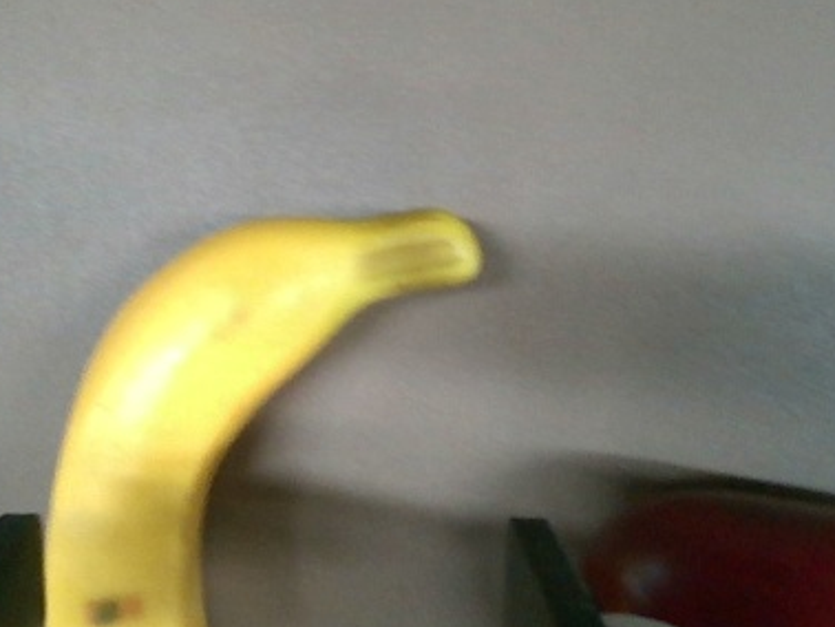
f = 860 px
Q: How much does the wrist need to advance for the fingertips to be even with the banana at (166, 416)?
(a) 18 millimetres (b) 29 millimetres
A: a
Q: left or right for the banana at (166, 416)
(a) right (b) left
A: b
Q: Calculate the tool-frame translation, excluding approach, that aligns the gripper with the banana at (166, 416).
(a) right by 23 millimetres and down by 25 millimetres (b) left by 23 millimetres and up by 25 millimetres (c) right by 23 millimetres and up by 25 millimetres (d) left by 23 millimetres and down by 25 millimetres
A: b
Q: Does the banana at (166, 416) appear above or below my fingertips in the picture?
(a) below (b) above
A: b
